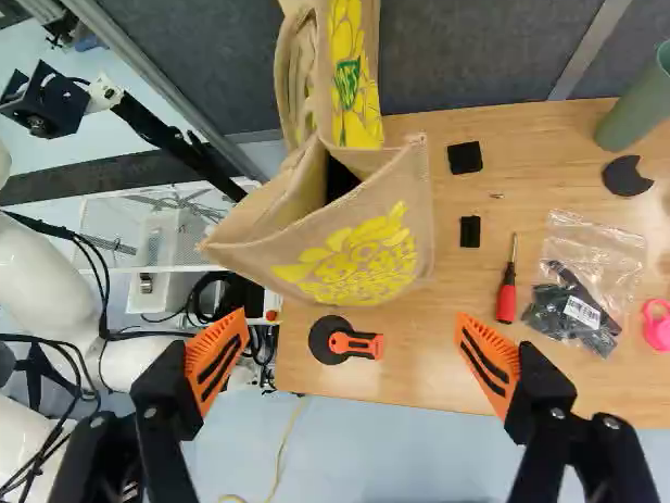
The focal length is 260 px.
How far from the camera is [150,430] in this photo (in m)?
0.098

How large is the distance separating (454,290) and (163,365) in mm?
471

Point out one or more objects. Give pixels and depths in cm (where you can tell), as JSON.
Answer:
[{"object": "tabletop", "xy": [417, 316], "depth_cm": 48.1}, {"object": "clear pouch", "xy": [584, 274]}]

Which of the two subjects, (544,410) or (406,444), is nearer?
(544,410)

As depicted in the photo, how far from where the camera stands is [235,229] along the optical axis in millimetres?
242

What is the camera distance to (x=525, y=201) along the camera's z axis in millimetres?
487

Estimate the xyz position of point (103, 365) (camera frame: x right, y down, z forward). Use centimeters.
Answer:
(-41.4, 20.5, 46.7)

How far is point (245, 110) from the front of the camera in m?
0.693

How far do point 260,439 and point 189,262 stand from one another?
0.897 metres

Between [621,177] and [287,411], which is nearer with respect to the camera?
[621,177]

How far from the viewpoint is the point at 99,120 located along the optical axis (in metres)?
2.049

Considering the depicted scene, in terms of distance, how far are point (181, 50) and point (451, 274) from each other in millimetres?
704

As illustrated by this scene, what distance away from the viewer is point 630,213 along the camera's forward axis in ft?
1.422

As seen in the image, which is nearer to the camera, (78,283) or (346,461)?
(78,283)

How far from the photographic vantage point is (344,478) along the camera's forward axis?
100.6cm

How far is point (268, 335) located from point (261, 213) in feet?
2.185

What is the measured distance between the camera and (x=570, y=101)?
20.27 inches

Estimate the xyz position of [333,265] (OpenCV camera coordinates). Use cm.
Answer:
(-0.1, 1.7, 28.2)
